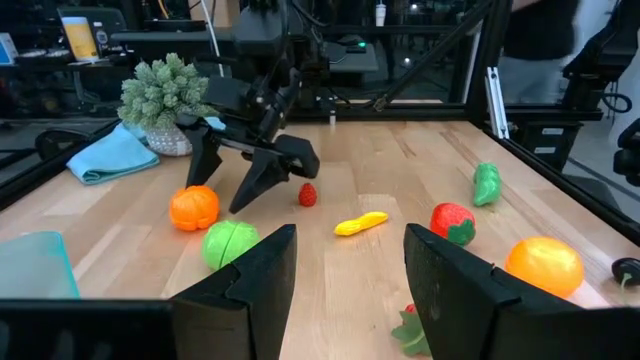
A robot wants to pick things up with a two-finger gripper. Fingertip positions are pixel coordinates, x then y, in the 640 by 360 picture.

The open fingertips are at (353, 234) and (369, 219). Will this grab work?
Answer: No

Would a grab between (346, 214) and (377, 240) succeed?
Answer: Yes

